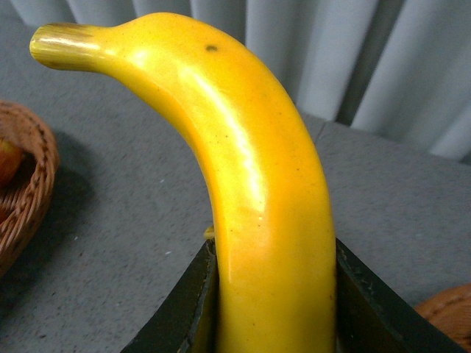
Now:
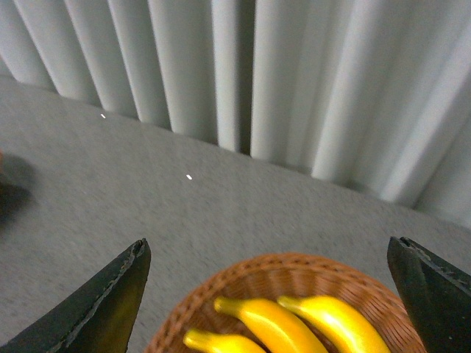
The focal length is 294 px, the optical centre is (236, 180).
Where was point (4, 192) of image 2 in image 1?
[59, 182]
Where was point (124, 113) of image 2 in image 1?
hidden
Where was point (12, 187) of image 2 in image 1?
[67, 176]
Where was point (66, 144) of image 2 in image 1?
[117, 113]
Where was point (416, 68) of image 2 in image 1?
out of view
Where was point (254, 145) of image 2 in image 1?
[360, 115]
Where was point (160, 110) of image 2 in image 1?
hidden
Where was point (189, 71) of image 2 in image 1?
[284, 15]
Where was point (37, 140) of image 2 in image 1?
[78, 109]
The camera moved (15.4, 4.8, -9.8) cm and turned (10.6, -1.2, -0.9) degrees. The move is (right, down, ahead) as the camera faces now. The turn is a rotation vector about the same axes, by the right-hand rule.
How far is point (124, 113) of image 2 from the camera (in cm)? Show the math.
In image 1: hidden, so can't triangulate
Estimated depth ≈ 63.7 cm
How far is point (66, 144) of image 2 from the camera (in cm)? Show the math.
In image 1: (117, 113)
Lens distortion: small
Without the rotation = (117, 113) rotated by (-10.6, 1.2, 0.9) degrees = (128, 167)
Disparity in x = 128 − 66 = 62 px
Pixels from centre = 128 − 236 = -108 px
Depth = (focal length × move right − pixels from centre × move ahead) ÷ disparity = (294 × 15.4 − (-108) × (-9.8)) ÷ 62 = (4527.6 − 1058.4) ÷ 62 = 3469.2 ÷ 62 = 56.0 cm
